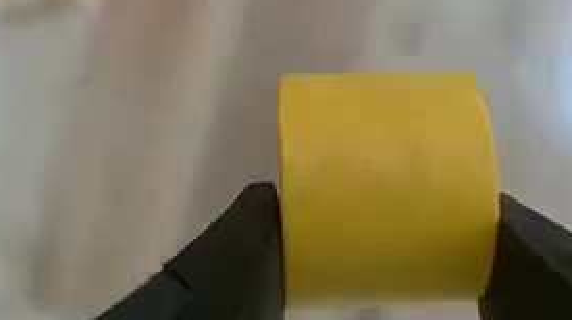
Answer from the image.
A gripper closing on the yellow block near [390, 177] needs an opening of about 2.9 cm.
